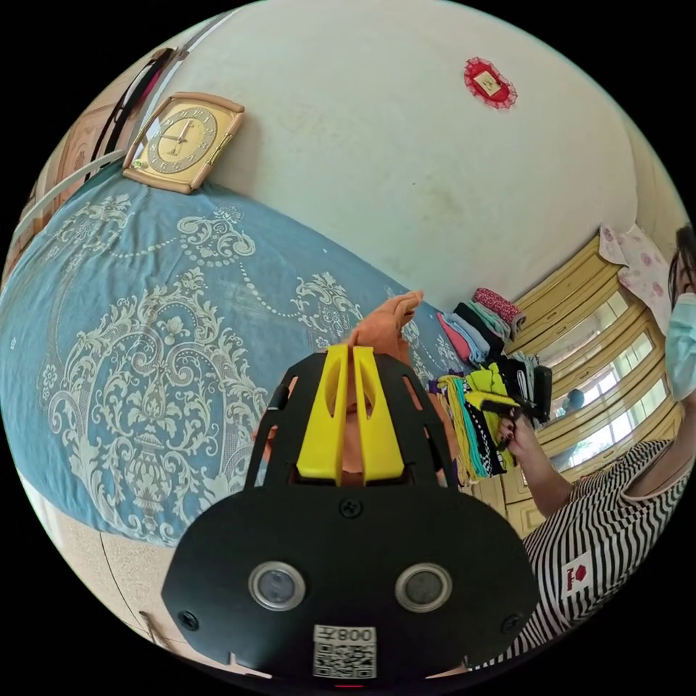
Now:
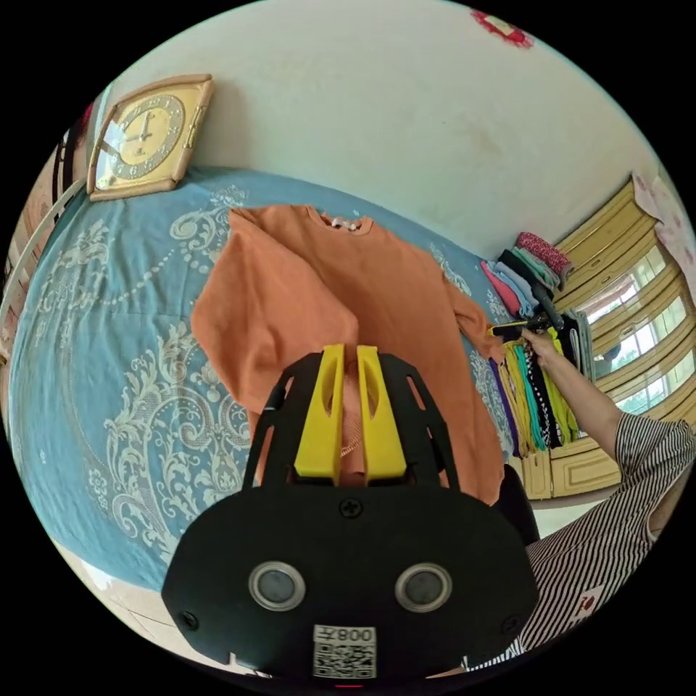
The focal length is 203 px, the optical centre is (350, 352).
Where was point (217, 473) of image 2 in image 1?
[148, 398]
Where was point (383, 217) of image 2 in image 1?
[348, 259]
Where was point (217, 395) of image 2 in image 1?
[172, 341]
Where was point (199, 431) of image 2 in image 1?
[148, 361]
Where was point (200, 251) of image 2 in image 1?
[194, 245]
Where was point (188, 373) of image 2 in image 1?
[156, 319]
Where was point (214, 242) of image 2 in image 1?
[206, 242]
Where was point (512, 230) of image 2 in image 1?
[469, 285]
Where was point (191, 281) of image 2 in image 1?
[181, 262]
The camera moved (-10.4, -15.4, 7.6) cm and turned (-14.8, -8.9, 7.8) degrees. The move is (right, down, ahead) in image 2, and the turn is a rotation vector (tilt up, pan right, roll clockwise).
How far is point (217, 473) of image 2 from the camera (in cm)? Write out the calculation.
In image 1: (148, 398)
Lens distortion: too large to triangulate
Depth by eye ≈ 27.4 cm
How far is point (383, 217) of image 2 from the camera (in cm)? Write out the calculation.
In image 1: (348, 259)
Lens distortion: too large to triangulate
Depth by eye ≈ 86.0 cm
